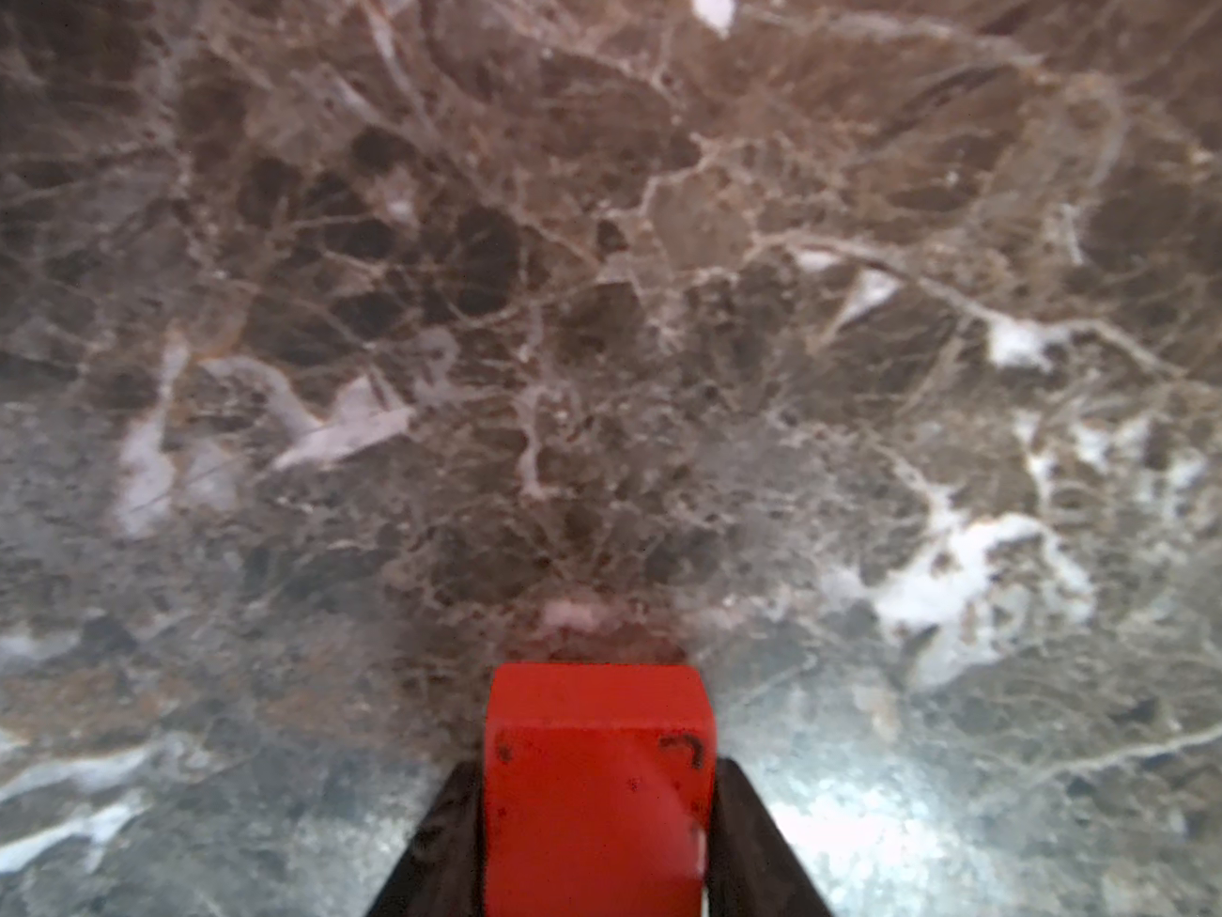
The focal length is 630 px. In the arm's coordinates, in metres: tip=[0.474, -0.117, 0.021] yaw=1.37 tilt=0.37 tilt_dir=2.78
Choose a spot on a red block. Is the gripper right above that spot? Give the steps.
Red block: at (596, 816)
Spot straight below the gripper: (595, 793)
Gap right in the image ≈ -0.001 m
Gap up in the image ≈ 0.006 m (as if seen from straight overhead; perspective puts the point's pixel below the landing spot)
Image right, in the arm's axes = (cos(yaw), sin(yaw)) = (cos(1.37), sin(1.37)) = (0.199, 0.980)
Image up, in the arm's axes = (-sin(yaw), cos(yaw)) = (-0.980, 0.199)
Move = gap right × image right + gap up × image up = -0.001 × (0.199, 0.980) + 0.006 × (-0.980, 0.199) = (-0.006, 0.000) m
Goal = tip + move = (0.474, -0.117) + (-0.006, 0.000) = (0.468, -0.117) m
Distance to move = √((-0.006)² + 0.000²) = 0.006 m
Lined up (within 0.02 m)? 0.006 < 0.02, so yes
